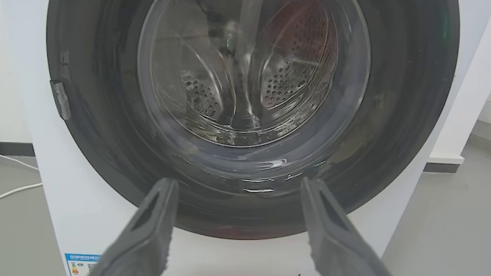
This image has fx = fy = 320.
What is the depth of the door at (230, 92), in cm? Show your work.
True size ≈ 48.5 cm
Endpoints: (53, 92), (447, 92)
Apparent size = 447 - 53 = 394 px
Depth = focal length * true size / apparent size = 320 * 48.5 / 394 = 39.4 cm
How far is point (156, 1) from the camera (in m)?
0.375
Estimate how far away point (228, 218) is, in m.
0.484
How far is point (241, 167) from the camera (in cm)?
50.1
